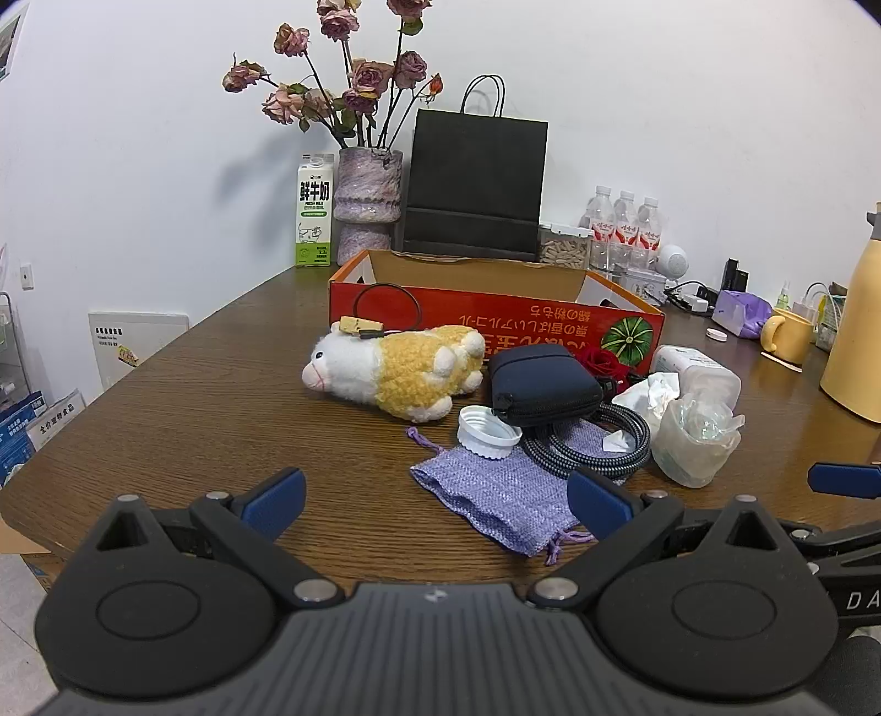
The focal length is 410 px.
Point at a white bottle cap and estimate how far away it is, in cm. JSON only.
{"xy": [488, 433], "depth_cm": 24.5}
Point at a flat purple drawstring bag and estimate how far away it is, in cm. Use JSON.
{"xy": [496, 496], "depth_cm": 20.8}
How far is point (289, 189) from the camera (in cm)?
82.4
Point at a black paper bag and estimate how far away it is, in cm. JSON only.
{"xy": [474, 188], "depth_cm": 72.2}
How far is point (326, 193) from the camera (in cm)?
74.4
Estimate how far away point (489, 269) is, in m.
0.573
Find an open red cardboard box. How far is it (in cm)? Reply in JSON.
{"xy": [496, 320], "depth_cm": 36.5}
